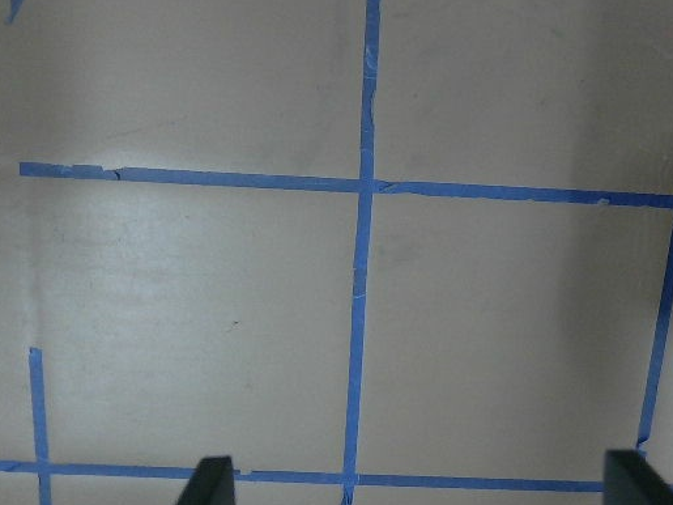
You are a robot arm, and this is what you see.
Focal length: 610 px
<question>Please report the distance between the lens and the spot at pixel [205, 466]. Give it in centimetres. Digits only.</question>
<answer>14.2</answer>
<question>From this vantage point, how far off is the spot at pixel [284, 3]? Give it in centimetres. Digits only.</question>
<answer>41.8</answer>
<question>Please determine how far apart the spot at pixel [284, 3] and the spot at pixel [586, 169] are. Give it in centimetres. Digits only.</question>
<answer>24.6</answer>
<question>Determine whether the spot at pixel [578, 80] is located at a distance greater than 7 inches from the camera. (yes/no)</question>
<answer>Yes</answer>
